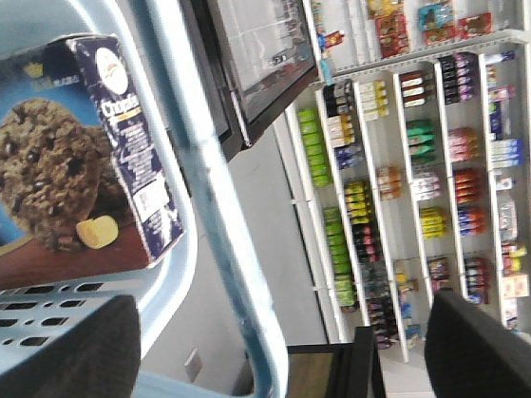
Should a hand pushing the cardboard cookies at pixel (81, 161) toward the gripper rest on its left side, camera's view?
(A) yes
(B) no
(A)
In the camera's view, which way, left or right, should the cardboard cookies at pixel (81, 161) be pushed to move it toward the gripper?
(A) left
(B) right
(B)
